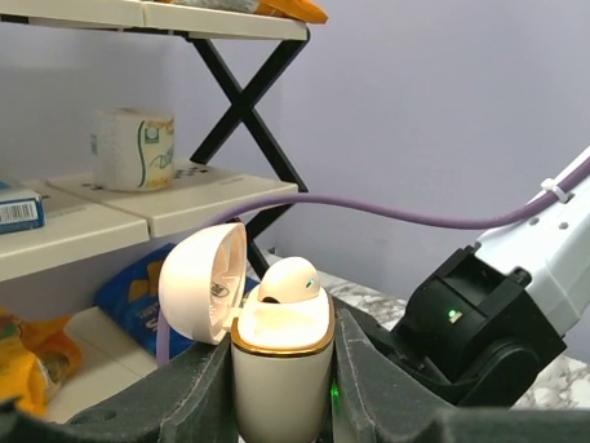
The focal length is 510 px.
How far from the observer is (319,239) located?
105.9 centimetres

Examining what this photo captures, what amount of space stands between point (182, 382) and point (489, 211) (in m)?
0.80

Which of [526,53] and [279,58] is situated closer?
[279,58]

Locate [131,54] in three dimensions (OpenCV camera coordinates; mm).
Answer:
(-245, -248, 780)

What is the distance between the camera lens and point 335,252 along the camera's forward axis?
40.95 inches

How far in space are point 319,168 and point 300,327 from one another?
91.6 cm

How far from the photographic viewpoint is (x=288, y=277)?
0.13 m

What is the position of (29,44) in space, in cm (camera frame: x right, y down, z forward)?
(-33.8, -22.4, 66.6)

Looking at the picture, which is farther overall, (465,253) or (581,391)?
(581,391)

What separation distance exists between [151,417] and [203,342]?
0.132 feet

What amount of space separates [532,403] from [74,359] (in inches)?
22.43

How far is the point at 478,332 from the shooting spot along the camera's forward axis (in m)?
0.26

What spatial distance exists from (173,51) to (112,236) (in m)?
0.46

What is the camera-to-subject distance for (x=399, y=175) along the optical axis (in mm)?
906

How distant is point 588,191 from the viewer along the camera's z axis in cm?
28.4

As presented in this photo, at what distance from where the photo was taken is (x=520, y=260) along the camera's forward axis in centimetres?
28.2

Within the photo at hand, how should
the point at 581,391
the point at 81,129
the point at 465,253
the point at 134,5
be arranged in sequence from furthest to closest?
1. the point at 81,129
2. the point at 581,391
3. the point at 134,5
4. the point at 465,253

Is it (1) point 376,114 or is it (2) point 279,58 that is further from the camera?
(1) point 376,114

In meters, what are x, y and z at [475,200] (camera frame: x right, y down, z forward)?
(0.297, -0.033, 0.826)

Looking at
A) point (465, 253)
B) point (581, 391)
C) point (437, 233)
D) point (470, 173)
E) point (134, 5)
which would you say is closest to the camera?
point (465, 253)

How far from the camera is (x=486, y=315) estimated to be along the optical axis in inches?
10.59

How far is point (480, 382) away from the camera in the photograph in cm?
25.7

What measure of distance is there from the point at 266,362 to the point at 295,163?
0.96m
